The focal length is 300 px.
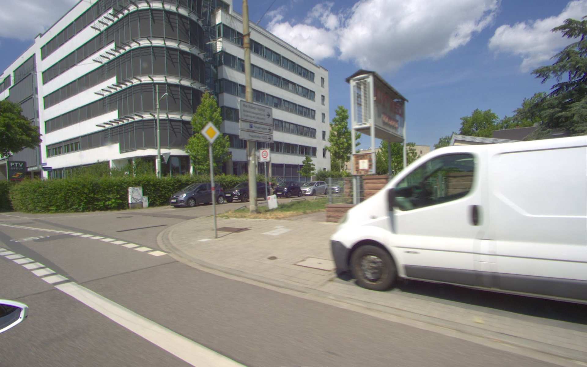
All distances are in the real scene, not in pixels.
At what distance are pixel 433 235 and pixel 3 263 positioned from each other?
804 centimetres

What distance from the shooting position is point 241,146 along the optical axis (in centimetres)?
3735

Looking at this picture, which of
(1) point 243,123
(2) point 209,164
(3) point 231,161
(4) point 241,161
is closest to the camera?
(1) point 243,123

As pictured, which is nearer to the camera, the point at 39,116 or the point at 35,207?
the point at 35,207

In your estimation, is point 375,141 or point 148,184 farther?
point 148,184

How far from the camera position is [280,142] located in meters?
43.8

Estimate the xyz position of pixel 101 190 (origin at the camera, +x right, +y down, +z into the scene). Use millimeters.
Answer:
(-11644, 51, 18215)

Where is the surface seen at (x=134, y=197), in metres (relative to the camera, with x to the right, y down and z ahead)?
(-10.12, 0.51, 19.05)

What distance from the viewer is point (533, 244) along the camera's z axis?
3214 mm

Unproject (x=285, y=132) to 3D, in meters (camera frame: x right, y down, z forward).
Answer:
(-1.21, -8.21, 45.06)

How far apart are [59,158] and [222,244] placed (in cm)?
4191

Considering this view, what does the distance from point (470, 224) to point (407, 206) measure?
0.75 metres

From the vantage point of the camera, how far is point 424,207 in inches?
151

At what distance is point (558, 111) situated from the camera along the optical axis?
44.5 meters

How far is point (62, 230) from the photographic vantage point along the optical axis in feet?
34.8

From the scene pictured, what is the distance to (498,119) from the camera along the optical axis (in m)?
77.0

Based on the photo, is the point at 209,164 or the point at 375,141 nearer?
the point at 375,141

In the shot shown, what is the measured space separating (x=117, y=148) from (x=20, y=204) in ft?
34.0

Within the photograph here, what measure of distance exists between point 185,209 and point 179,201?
1.49 meters

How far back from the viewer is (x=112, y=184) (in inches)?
728

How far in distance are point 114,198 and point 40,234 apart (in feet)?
29.8

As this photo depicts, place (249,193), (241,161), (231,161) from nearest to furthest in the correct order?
(249,193)
(231,161)
(241,161)

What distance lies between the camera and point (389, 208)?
4117 millimetres
